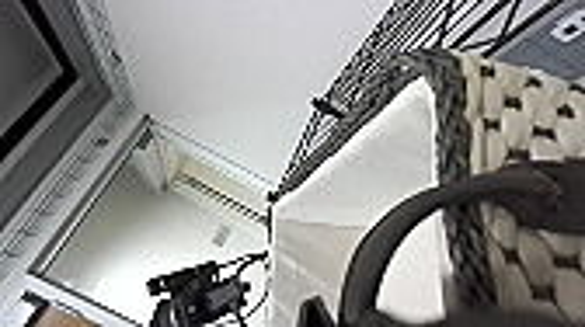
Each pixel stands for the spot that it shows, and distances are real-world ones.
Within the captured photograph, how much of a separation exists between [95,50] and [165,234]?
76.32 inches

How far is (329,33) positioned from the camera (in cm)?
70.8

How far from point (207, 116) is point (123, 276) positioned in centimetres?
198.5

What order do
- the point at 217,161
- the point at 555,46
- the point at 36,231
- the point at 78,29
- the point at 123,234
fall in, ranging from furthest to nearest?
the point at 123,234 > the point at 217,161 > the point at 36,231 > the point at 78,29 > the point at 555,46

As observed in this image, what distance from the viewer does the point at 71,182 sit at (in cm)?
139.1

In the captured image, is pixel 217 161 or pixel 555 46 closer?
pixel 555 46

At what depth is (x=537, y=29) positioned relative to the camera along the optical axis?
49.4cm

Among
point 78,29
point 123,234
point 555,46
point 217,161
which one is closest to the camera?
point 555,46

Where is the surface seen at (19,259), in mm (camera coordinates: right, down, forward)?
(-1104, 389, 1257)

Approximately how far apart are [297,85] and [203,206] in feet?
7.06

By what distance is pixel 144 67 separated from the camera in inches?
47.44

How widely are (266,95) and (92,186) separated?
0.98 meters

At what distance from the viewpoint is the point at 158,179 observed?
248.9cm

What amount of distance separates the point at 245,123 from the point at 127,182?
6.685ft

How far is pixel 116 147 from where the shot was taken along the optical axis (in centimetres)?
149.0

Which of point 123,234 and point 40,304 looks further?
point 123,234

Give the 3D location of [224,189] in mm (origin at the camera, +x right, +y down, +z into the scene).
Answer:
(-554, 219, 2836)

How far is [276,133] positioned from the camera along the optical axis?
121.8 centimetres

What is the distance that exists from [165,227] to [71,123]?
1533 millimetres

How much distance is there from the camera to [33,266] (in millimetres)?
1273

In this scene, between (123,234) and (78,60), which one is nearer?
(78,60)

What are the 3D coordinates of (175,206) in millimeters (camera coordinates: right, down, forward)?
(-1011, 382, 2839)

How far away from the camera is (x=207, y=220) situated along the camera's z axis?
2.89 m
